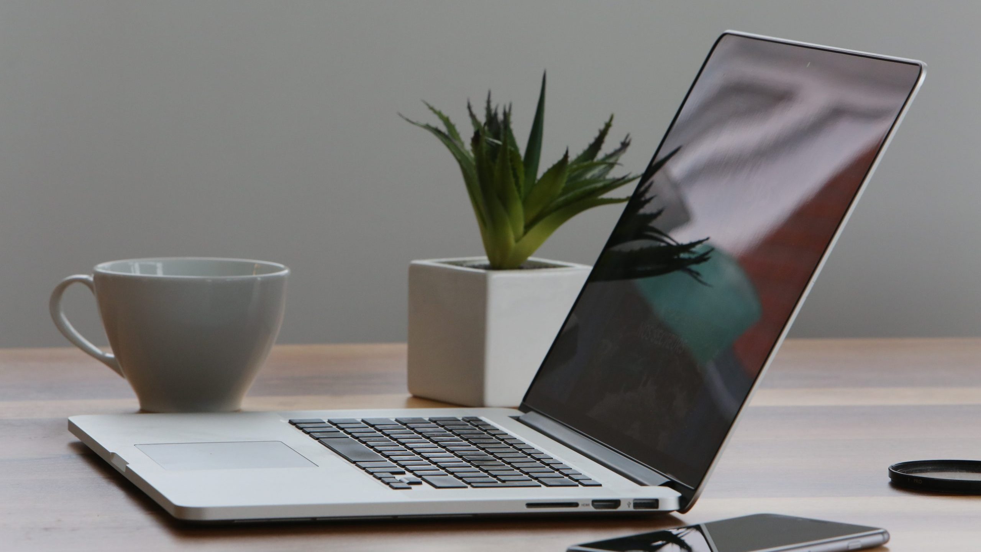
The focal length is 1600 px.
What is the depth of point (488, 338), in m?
0.901
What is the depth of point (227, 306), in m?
0.849
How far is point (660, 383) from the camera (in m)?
0.754
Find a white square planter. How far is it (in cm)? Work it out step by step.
Location: (484, 326)
Edges: (408, 369), (589, 269)
Apparent span = sqrt((589 - 408)^2 + (369 - 269)^2) = 207 px
True span: about 11.8 cm
Depth = focal length * true span / apparent span = 1600 * 11.8 / 207 = 91.2 cm
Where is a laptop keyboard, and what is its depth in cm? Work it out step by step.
Location: (440, 452)
Edges: (289, 423), (598, 484)
Apparent span = sqrt((598 - 289)^2 + (484 - 423)^2) = 315 px
True span: about 14.5 cm
Depth = focal length * true span / apparent span = 1600 * 14.5 / 315 = 73.7 cm
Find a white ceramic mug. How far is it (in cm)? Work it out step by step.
Location: (184, 326)
Edges: (52, 318), (278, 330)
Apparent span = sqrt((278 - 52)^2 + (330 - 318)^2) = 226 px
True span: about 12.0 cm
Depth = focal length * true span / apparent span = 1600 * 12.0 / 226 = 85.0 cm
